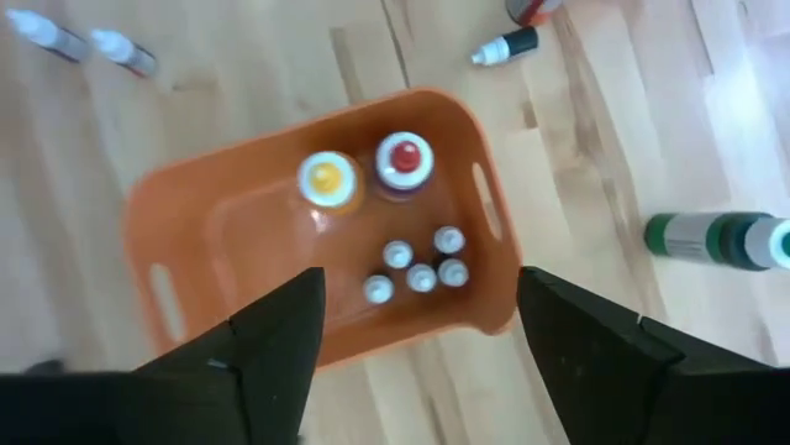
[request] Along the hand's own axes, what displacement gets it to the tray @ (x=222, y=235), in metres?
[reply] 0.134 metres left, 0.056 metres down and 0.172 metres forward.
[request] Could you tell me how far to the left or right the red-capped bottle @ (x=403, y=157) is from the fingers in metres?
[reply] 0.006 metres left.
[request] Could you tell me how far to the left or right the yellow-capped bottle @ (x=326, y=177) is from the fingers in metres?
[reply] 0.043 metres left.
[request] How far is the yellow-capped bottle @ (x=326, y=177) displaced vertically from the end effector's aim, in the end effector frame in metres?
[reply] 0.007 metres up.
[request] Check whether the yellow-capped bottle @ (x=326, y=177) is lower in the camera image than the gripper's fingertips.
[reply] No.
